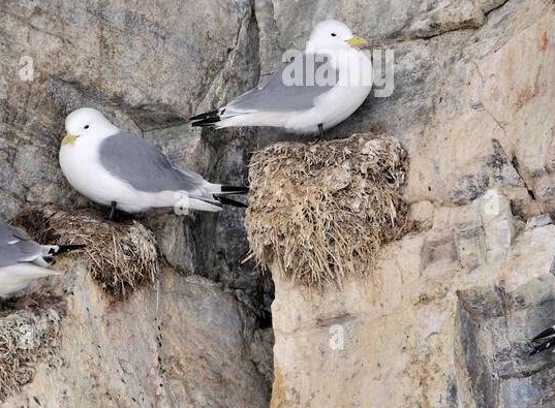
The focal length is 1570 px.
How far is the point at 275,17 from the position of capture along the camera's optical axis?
1162cm

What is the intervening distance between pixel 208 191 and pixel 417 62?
1667 millimetres

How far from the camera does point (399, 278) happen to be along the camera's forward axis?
9572 millimetres

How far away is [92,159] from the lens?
10382mm

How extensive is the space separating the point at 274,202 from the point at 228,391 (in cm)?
158

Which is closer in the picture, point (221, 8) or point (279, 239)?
point (279, 239)

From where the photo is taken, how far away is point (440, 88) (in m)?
10.3

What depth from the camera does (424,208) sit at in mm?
9754

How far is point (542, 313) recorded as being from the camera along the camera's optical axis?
8.99 meters

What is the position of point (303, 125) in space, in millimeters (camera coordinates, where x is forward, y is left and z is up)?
(10301, -169, 515)

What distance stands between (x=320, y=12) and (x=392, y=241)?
7.90 ft

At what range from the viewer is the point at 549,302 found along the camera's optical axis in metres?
8.98

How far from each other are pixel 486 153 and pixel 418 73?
3.62 feet

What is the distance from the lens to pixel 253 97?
10.3 m

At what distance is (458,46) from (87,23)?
106 inches

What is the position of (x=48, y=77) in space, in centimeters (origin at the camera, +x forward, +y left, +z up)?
(1113, 162, 89)

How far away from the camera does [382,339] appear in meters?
9.47

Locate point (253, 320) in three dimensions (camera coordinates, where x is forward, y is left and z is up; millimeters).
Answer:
(11201, 166, -824)

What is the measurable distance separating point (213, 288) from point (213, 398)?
88 centimetres

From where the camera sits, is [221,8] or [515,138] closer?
[515,138]
